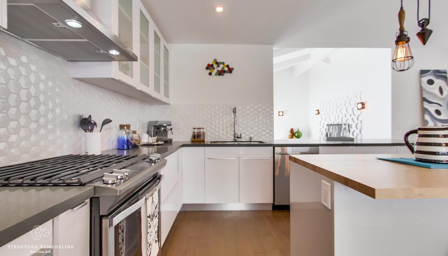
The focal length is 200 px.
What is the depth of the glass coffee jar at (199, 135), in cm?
307.4
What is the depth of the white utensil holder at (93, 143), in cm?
145.1
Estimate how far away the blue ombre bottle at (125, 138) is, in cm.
195.5
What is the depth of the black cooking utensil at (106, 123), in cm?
162.6
